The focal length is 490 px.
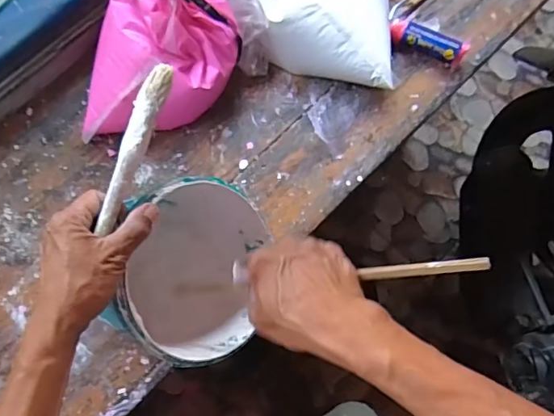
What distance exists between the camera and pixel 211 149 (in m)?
0.680

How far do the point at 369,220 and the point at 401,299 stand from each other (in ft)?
0.798

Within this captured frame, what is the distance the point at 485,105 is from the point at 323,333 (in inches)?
58.59

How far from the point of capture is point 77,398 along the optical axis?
0.545 meters

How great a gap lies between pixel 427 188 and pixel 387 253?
225 mm

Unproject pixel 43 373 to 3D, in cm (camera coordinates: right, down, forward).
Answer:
(-16.2, 11.4, 31.4)

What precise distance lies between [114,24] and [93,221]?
36.3 cm

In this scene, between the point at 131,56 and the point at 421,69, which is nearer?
the point at 131,56

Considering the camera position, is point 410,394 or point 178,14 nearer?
point 410,394

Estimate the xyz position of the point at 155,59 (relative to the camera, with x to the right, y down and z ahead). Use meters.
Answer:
(-0.153, -0.179, 0.636)

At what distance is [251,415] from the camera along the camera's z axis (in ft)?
4.066

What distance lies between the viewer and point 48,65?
674mm

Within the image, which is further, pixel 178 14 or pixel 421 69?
pixel 421 69

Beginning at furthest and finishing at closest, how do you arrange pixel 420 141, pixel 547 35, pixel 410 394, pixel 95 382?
pixel 547 35
pixel 420 141
pixel 95 382
pixel 410 394

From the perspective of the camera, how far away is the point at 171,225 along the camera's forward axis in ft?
1.778

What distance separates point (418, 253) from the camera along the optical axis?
4.853 feet

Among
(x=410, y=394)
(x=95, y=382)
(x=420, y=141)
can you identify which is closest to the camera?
(x=410, y=394)

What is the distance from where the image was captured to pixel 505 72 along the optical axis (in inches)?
65.80

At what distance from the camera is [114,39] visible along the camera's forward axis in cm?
66.0

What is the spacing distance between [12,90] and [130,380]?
413 millimetres

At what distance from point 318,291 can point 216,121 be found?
40.4 cm

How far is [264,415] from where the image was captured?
48.45 inches

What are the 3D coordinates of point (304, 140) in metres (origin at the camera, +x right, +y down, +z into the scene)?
(0.033, -0.084, 0.692)
